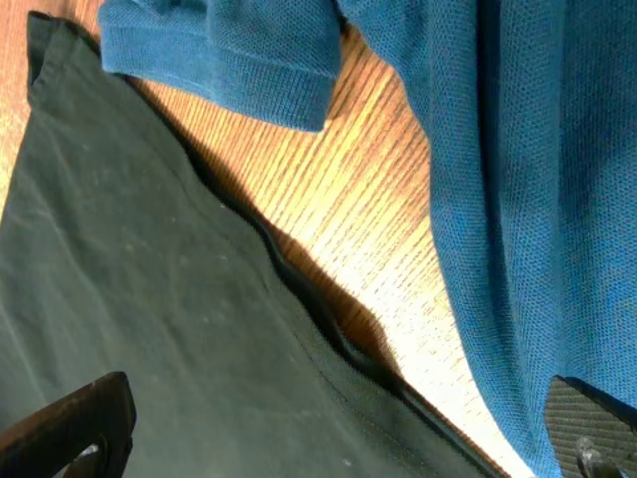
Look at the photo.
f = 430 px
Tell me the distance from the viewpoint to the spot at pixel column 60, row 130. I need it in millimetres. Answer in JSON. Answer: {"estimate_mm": 242}
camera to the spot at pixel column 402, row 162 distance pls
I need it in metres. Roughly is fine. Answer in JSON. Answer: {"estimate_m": 0.15}
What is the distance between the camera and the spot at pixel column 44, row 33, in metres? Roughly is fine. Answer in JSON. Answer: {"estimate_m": 0.22}
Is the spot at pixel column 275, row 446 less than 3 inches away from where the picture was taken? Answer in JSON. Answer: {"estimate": false}
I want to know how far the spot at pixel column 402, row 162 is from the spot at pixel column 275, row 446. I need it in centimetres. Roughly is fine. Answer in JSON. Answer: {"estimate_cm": 15}
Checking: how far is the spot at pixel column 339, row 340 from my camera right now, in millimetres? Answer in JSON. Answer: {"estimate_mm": 174}
